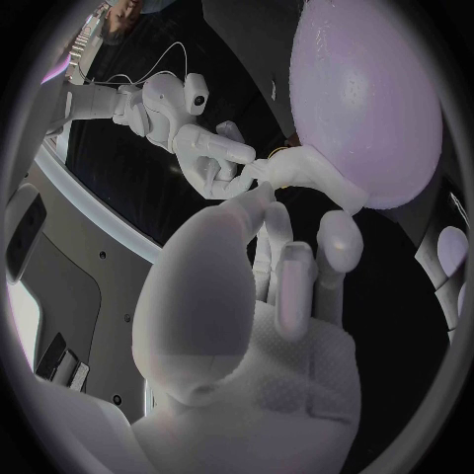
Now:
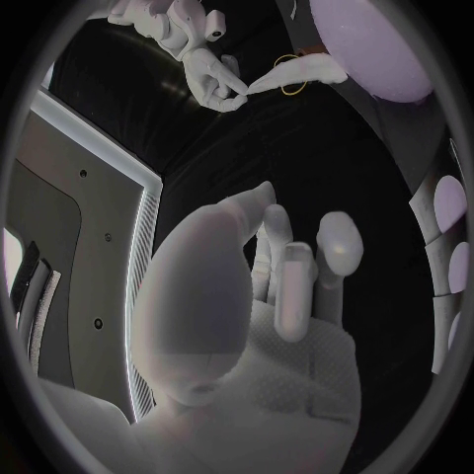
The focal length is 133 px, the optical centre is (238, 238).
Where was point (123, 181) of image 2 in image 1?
[141, 263]
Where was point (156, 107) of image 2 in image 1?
[167, 194]
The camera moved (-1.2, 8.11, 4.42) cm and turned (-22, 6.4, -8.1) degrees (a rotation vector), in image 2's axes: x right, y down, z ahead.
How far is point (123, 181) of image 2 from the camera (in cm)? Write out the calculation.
Match in image 1: (141, 263)
Lens distortion: too large to triangulate
Depth ≈ 105.4 cm
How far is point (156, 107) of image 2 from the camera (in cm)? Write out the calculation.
Match in image 1: (167, 194)
Lens distortion: too large to triangulate
Depth ≈ 85.0 cm
